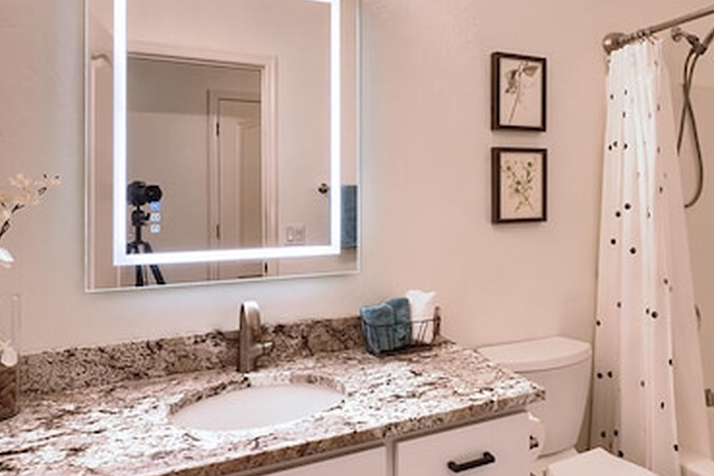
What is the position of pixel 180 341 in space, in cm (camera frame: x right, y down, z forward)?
(-45, 26, 145)

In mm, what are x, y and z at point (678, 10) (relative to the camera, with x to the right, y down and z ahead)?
(1356, -959, 2103)

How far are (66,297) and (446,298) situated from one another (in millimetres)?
1075

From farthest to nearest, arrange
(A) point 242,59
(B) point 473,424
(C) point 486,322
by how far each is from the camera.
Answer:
(C) point 486,322 > (A) point 242,59 > (B) point 473,424

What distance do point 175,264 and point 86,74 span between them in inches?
20.1

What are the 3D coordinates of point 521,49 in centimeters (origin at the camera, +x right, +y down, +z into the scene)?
(59, -67, 183)

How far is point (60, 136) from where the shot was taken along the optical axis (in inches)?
53.2

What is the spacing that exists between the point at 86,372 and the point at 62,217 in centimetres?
38

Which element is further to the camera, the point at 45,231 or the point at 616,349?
the point at 616,349

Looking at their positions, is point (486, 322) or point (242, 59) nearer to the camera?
point (242, 59)

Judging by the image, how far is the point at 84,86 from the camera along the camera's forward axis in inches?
53.5

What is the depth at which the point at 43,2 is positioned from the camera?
1.32 m

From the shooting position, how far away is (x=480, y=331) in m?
1.82

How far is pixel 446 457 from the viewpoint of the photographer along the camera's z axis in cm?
116

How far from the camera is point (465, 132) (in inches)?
69.6

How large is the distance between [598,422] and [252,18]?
1837mm

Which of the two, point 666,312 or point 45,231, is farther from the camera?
point 666,312

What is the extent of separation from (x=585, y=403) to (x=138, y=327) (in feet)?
4.88

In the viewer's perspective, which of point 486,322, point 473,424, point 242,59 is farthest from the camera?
point 486,322

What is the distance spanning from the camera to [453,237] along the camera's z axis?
1773 millimetres

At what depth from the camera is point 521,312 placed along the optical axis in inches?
74.1

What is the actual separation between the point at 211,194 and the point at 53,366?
0.54 meters

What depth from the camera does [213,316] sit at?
151 centimetres
